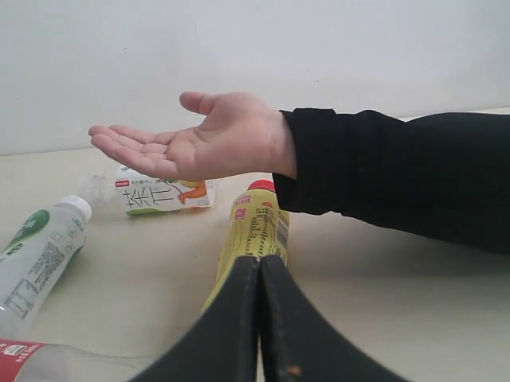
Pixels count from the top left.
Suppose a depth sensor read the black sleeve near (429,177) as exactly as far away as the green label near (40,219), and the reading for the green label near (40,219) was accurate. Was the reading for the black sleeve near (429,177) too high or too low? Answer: too high
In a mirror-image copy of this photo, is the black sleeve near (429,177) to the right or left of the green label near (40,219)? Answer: left
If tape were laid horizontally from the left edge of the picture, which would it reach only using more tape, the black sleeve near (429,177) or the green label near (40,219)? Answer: the black sleeve
